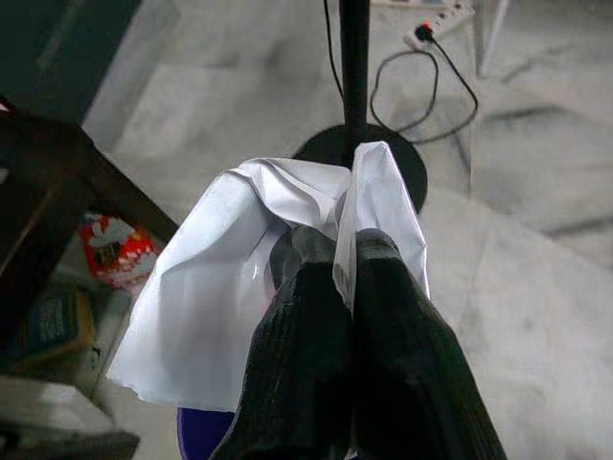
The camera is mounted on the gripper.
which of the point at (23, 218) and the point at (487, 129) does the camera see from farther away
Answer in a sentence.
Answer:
It's the point at (487, 129).
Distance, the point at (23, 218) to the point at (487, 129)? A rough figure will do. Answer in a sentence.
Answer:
My estimate is 82 cm.
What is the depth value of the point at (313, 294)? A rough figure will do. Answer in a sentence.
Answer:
It's about 6 cm away.
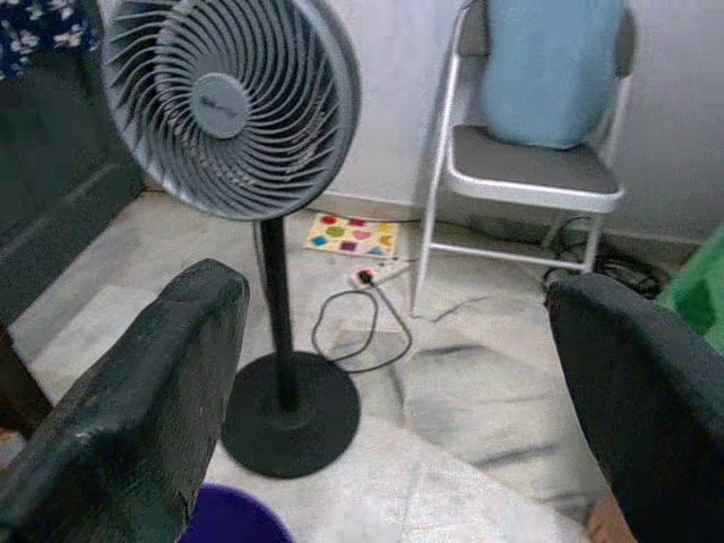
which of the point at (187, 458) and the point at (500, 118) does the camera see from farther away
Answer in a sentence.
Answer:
It's the point at (500, 118).
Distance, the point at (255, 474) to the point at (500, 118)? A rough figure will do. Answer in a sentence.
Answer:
My estimate is 91 cm.
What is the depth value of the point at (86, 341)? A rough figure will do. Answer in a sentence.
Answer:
It's about 102 cm away.
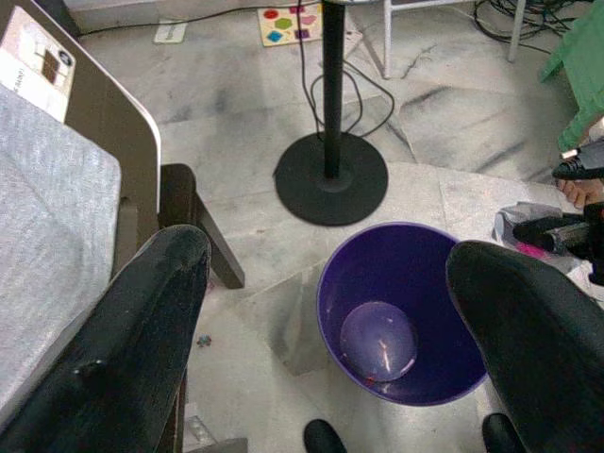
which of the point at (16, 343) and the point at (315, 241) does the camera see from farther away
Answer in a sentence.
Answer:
It's the point at (315, 241).
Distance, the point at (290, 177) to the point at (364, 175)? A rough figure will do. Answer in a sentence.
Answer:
My estimate is 19 cm.
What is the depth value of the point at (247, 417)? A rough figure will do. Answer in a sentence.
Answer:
It's about 75 cm away.
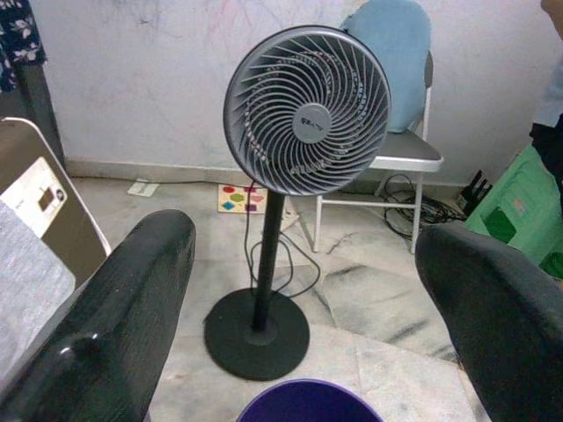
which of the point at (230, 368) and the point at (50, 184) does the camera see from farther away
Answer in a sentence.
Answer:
It's the point at (230, 368).
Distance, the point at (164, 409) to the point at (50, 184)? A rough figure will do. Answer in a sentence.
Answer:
My estimate is 65 cm.
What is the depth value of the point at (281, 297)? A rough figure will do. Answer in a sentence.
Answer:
It's about 106 cm away.
